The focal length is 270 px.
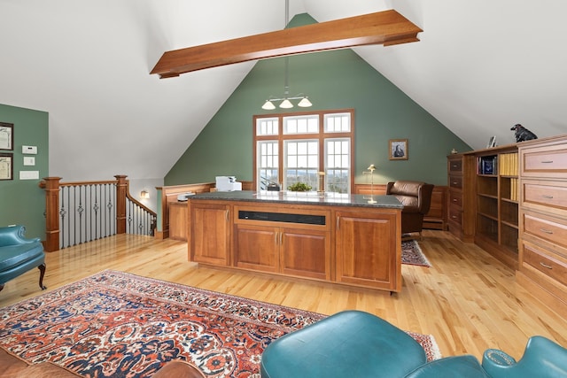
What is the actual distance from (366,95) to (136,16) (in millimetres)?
4522

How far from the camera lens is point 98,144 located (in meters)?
5.29

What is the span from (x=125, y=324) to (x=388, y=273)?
91.2 inches

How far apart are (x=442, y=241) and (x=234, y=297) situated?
3904mm

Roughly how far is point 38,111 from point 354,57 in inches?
231

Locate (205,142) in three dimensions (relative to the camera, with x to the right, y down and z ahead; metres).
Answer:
(-2.08, -1.22, 7.26)

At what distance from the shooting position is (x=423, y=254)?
405cm

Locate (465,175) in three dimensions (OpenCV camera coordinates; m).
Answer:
(3.03, -0.22, 4.55)

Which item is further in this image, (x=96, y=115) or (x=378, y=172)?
(x=378, y=172)

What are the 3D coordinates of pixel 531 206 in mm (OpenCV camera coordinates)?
(2385, 171, 2641)

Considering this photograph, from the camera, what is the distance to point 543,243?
2.48 metres

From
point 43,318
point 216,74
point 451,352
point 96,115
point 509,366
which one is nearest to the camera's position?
point 509,366

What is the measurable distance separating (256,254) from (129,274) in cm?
154

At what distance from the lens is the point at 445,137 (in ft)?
18.7

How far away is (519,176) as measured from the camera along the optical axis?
282 cm

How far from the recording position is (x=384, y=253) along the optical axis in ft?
8.57

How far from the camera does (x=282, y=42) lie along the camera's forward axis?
11.5 feet

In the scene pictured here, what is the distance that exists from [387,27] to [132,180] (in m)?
6.40

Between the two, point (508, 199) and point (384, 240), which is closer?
point (384, 240)

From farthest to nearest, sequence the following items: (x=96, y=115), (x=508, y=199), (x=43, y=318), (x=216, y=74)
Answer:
(x=216, y=74), (x=96, y=115), (x=508, y=199), (x=43, y=318)

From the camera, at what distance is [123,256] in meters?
4.02

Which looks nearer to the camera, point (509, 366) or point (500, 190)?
point (509, 366)

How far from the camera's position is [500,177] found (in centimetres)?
369
